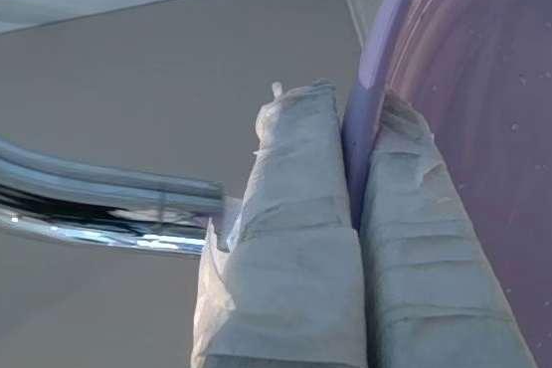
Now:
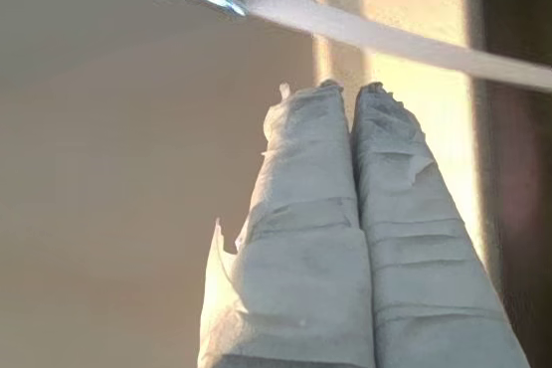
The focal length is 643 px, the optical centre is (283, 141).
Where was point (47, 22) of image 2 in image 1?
hidden
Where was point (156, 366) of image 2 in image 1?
out of view
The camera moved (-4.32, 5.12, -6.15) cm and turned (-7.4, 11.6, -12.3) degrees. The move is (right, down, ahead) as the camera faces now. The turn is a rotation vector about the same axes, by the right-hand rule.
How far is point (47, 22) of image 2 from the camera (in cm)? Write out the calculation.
Match in image 1: hidden, so can't triangulate
Depth by eye ≈ 52.8 cm
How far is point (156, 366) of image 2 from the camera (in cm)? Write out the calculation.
Match in image 1: out of view, so can't triangulate
Depth by eye ≈ 56.6 cm
